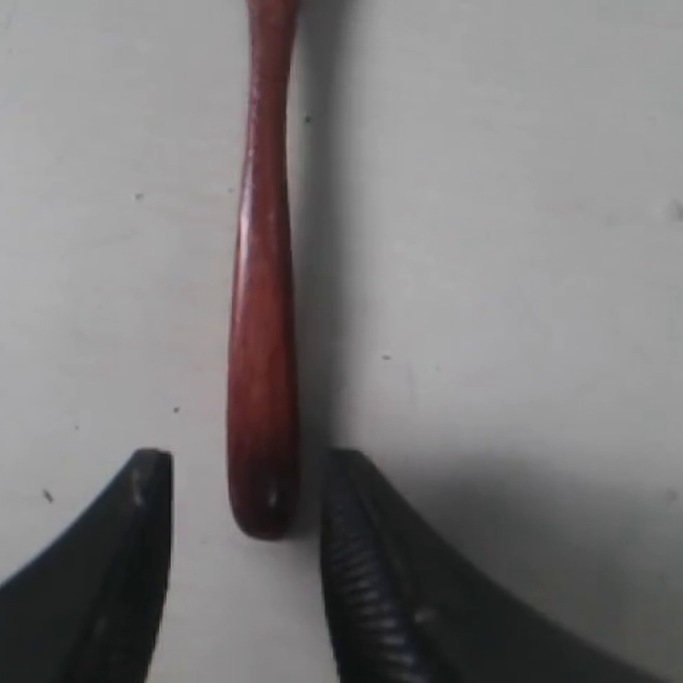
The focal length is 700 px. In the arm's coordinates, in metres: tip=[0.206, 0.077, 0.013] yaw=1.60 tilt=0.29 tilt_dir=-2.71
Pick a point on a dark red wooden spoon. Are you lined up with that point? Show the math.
Dark red wooden spoon: at (263, 468)
Where the gripper would land: (259, 470)
Gap right in the image ≈ 0.000 m
Gap up in the image ≈ 0.000 m
Image right, in the arm's axes = (cos(yaw), sin(yaw)) = (cos(1.60), sin(1.60)) = (-0.029, 1.000)
Image up, in the arm's axes = (-sin(yaw), cos(yaw)) = (-1.000, -0.029)
Move = gap right × image right + gap up × image up = 0.000 × (-0.029, 1.000) + 0.000 × (-1.000, -0.029) = (0.000, 0.000) m
New position = tip + move = (0.206, 0.077) + (0.000, 0.000) = (0.206, 0.077) m
Distance to move = √(0.000² + 0.000²) = 0.000 m
Lined up (within 0.02 m)? 0.000 < 0.02, so yes
